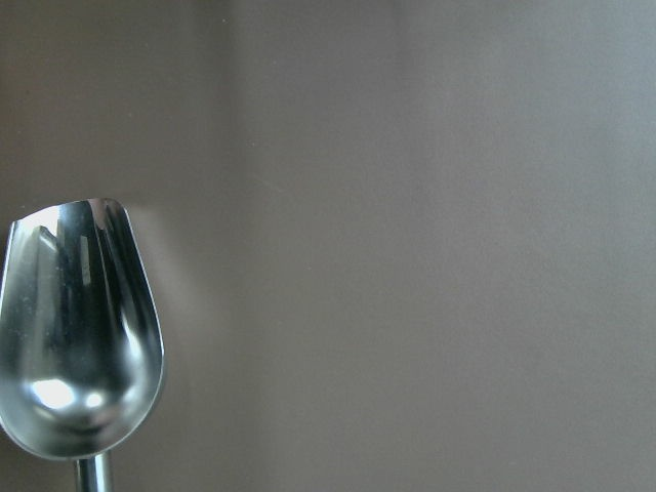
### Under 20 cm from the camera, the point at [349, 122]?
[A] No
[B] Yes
A

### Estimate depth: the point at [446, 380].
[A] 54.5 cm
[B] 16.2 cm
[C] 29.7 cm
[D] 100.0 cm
C

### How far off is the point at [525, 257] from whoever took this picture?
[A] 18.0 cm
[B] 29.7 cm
B

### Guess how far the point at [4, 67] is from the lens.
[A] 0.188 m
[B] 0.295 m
B

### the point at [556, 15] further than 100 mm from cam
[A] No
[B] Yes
B

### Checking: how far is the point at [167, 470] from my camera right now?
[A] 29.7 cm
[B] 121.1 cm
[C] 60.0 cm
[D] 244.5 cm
A

